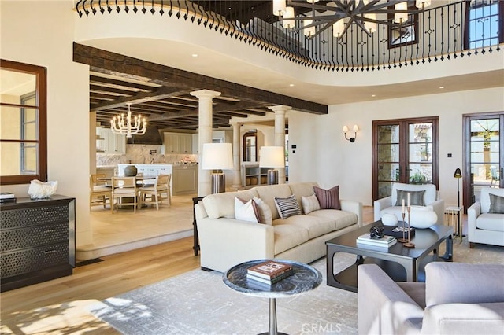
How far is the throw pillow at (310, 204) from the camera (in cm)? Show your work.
Edges: (303, 196), (307, 214)
Real span ~ 26.8 cm
Apparent span = sqrt((307 - 303)**2 + (214 - 196)**2) = 18 px
Focal length ~ 330 px
Distance = focal length * real span / apparent span = 330 * 26.8 / 18 = 491.3 cm
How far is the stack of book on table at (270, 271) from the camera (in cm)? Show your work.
Edges: (250, 279), (290, 264)
Real span ~ 27.3 cm
Apparent span = sqrt((290 - 250)**2 + (279 - 264)**2) = 43 px
Distance = focal length * real span / apparent span = 330 * 27.3 / 43 = 209.5 cm
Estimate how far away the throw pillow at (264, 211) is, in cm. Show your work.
Edges: (258, 197), (269, 225)
Real span ~ 33.8 cm
Apparent span = sqrt((269 - 258)**2 + (225 - 197)**2) = 30 px
Distance = focal length * real span / apparent span = 330 * 33.8 / 30 = 371.8 cm
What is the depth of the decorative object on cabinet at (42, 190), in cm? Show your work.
Edges: (28, 188), (56, 190)
Real span ~ 29.6 cm
Apparent span = sqrt((56 - 28)**2 + (190 - 188)**2) = 28 px
Distance = focal length * real span / apparent span = 330 * 29.6 / 28 = 348.9 cm
